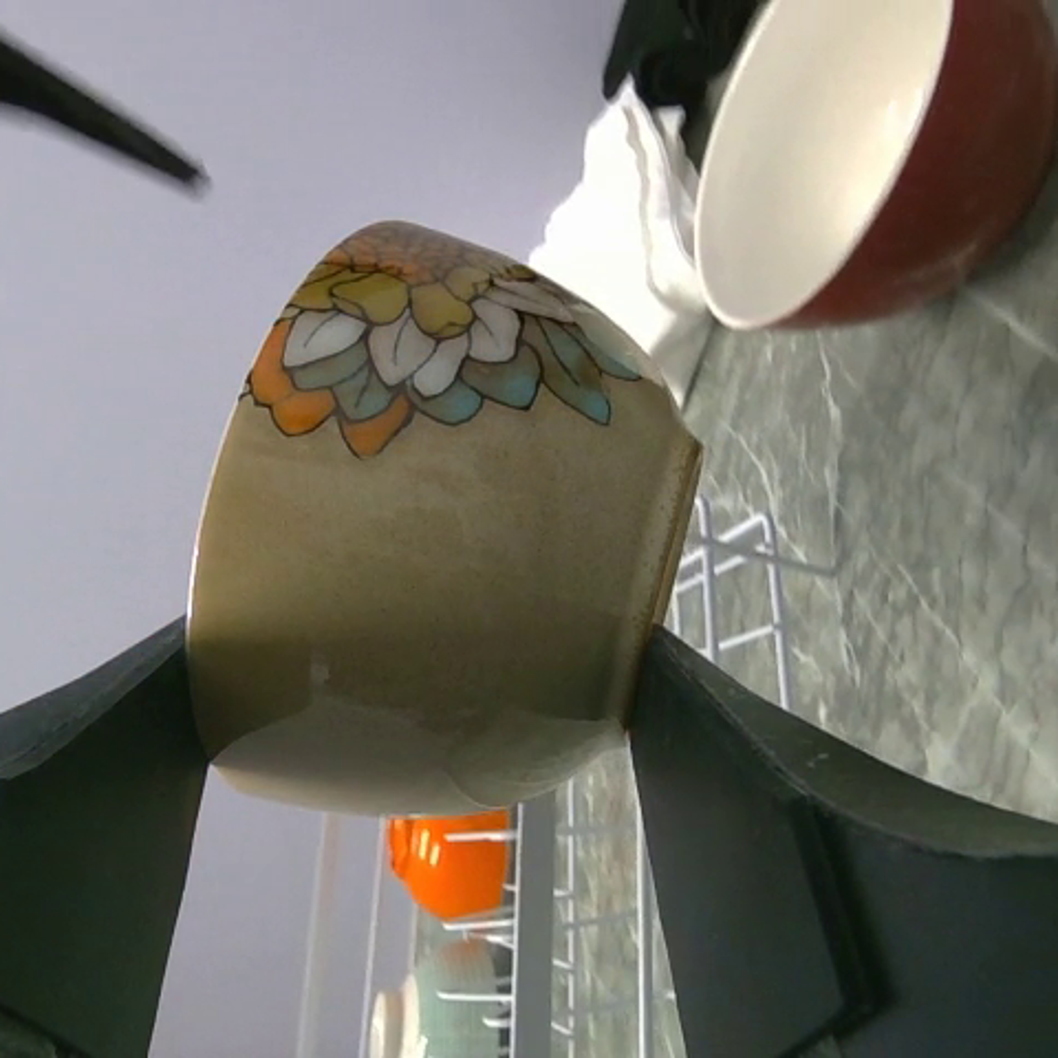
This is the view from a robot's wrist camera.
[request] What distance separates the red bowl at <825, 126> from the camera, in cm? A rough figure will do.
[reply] Approximately 29 cm.
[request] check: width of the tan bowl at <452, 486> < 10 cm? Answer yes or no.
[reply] Yes
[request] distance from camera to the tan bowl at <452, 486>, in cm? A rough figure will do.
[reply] Depth: 12 cm.
